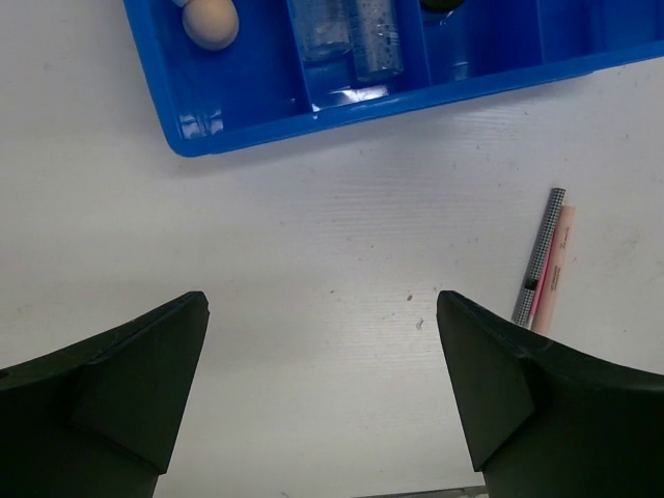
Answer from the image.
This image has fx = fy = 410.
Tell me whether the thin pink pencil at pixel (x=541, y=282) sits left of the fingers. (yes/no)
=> No
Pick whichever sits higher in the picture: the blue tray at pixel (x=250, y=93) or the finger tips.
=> The blue tray at pixel (x=250, y=93) is higher in the picture.
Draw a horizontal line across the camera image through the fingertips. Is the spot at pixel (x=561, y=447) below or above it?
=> The spot at pixel (x=561, y=447) appears below the fingertips in the camera image.
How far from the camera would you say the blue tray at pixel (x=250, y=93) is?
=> Its depth is about 12.5 inches.
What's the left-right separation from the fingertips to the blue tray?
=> 2.3 inches to the left, more or less.
